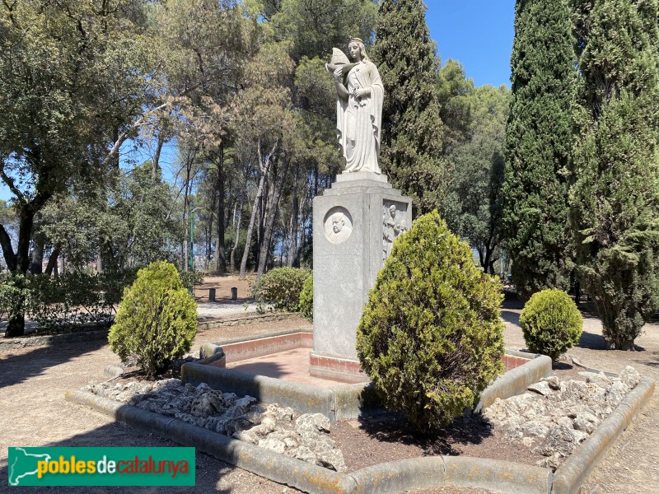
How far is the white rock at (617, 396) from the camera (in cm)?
563.3
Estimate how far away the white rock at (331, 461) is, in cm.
354.3
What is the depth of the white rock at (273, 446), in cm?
388.7
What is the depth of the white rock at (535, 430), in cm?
439.5
